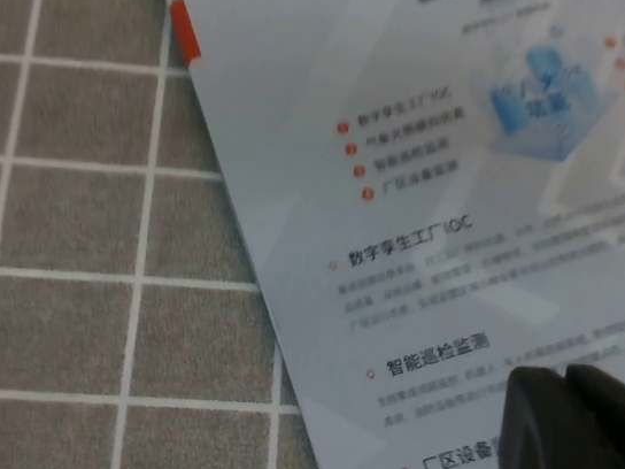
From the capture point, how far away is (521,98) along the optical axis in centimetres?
25.9

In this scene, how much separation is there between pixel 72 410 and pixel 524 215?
169 millimetres

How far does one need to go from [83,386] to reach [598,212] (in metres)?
0.187

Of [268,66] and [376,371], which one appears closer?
[376,371]

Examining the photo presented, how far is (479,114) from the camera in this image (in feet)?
0.843

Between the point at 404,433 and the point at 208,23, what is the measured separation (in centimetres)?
17.0

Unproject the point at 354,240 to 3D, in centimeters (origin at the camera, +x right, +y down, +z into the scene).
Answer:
(1.5, 0.2, 24.5)

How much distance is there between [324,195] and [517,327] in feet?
0.264

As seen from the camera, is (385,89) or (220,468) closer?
(220,468)

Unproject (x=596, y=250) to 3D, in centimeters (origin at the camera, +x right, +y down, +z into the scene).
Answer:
(9.8, 0.5, 24.3)

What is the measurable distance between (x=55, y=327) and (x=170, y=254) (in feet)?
0.149

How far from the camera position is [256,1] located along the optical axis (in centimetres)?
27.6

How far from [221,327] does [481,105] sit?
125 millimetres

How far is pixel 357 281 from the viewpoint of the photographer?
0.240 metres

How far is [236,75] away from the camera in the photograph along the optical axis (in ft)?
0.873

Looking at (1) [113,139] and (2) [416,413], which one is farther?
(1) [113,139]

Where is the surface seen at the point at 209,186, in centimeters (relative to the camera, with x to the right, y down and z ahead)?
(-3.8, -1.8, 25.2)

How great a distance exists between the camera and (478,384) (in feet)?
0.750

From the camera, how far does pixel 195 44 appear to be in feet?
0.873

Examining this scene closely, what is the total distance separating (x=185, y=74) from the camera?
265 mm

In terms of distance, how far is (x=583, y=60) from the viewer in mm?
264
